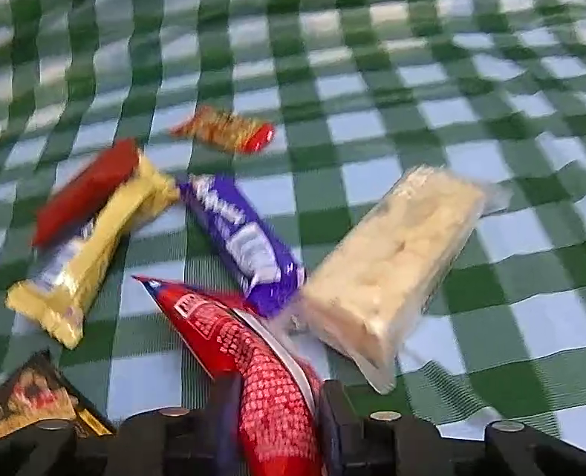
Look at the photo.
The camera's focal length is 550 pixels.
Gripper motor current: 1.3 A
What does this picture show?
Several wrapped snacks are lying on a checked cloth, with dark gripper fingers at the bottom edge.
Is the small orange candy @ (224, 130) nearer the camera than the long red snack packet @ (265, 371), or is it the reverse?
long red snack packet
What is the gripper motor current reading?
The gripper motor current is 1.3 A.
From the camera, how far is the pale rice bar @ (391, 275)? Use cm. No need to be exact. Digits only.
21
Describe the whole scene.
A green and white checked cloth fills the view, with wrapped items in red, gold, purple and other colours spread over it. A pale bar in a clear wrapper lies on the right. Dark gripper fingers reach in from the bottom, near a shiny red packet.
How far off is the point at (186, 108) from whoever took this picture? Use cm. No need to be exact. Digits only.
39
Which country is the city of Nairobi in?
Nairobi is in Kenya.
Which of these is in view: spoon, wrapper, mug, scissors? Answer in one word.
Wrapper
